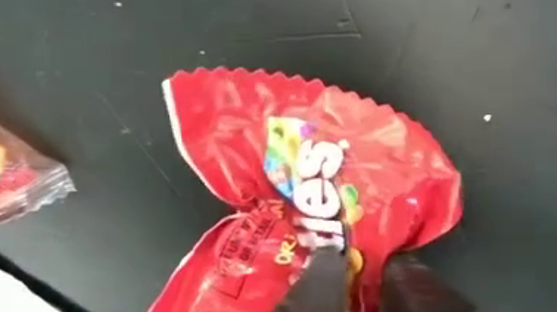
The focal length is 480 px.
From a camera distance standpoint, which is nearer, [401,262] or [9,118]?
[401,262]

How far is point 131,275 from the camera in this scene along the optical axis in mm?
120

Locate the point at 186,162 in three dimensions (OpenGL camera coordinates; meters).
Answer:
(-0.021, -0.002, -0.113)

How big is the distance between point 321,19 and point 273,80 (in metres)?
0.018

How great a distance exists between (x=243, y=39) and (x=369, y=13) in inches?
1.09

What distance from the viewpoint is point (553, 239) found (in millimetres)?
106

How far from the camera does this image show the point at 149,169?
0.376ft

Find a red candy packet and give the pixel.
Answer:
(310,245)

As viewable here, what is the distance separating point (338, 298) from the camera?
0.075m

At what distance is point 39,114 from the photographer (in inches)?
4.54

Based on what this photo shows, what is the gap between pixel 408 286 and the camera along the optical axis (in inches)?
3.14

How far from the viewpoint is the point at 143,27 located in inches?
4.30

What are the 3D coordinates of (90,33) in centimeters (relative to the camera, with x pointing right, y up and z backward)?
(-4.1, 2.7, -11.1)

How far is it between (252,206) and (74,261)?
0.051 meters

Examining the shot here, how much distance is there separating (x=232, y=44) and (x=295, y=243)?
45 millimetres

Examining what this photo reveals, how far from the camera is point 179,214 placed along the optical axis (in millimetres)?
116
